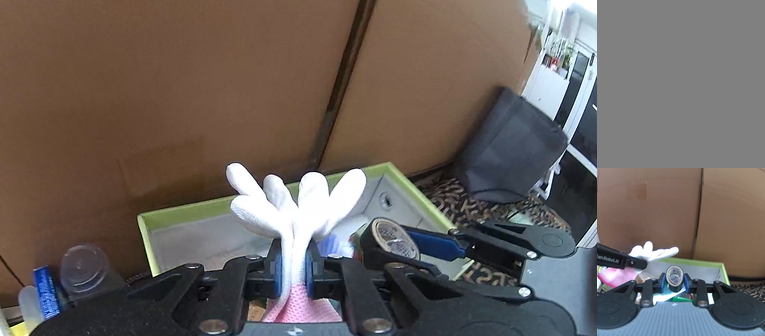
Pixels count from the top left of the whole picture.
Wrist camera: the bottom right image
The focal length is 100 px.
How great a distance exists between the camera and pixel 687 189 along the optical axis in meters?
0.190

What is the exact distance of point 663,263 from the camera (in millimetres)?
266

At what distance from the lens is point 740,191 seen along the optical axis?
16.9 cm

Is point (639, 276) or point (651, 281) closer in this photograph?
point (651, 281)

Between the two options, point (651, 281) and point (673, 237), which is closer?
point (651, 281)

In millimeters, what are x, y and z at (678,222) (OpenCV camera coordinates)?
(-6, -73, 232)

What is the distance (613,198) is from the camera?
0.631ft

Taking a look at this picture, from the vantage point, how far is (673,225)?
0.235 meters

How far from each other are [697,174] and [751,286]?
418 mm

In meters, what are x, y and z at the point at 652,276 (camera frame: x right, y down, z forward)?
(-0.088, 0.078, 0.285)

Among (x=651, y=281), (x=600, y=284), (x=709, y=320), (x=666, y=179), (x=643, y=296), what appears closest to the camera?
(x=709, y=320)

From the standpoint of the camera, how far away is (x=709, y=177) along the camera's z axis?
166 mm

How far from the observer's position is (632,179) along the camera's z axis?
17.0 centimetres

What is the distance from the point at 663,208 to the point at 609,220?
0.572 ft

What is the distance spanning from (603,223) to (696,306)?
334mm

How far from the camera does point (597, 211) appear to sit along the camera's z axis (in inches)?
8.04

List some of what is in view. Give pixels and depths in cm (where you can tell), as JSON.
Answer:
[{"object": "green box", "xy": [723, 270], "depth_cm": 23.2}, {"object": "letter-patterned cloth", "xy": [751, 292]}]

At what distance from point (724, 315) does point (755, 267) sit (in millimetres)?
344
